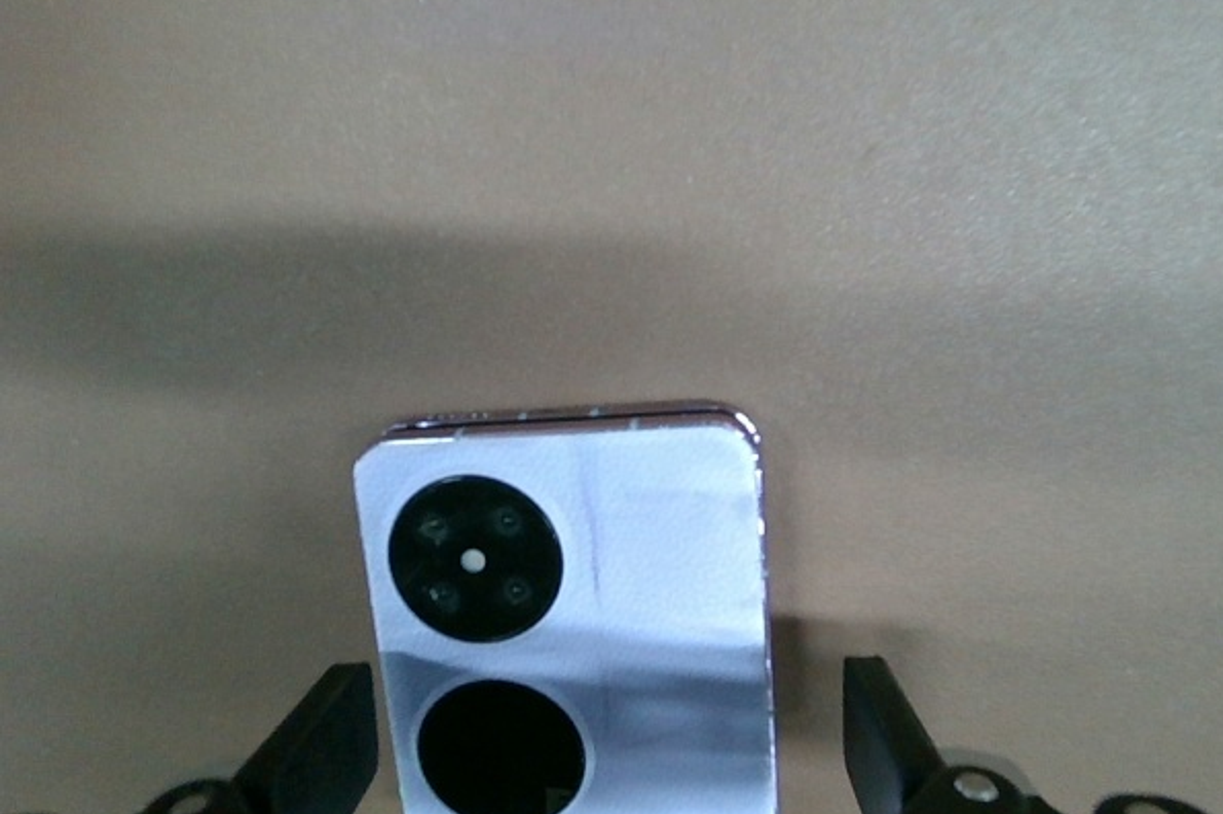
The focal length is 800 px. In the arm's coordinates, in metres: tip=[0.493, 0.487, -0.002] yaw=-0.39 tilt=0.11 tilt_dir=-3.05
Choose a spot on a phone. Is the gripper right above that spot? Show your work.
Phone: pixel (615, 564)
Going straight down, the gripper lands at: (610, 673)
Error right in the picture: about 0.004 m
Error up in the picture: about 0.032 m
Picture right, in the arm's axes = (cos(yaw), sin(yaw)) = (cos(-0.39), sin(-0.39)) = (0.925, -0.380)
Picture up, in the arm's axes = (-sin(yaw), cos(yaw)) = (0.380, 0.925)
Move = error right * picture right + error up * picture up = 0.004 * (0.925, -0.380) + 0.032 * (0.380, 0.925) = (0.016, 0.028) m
Target = tip + move = (0.493, 0.487) + (0.016, 0.028) = (0.509, 0.515) m
Distance to move = sqrt(0.016^2 + 0.028^2) = 0.032 m
Lined up (within 0.02 m)? 0.032 >= 0.02, so no
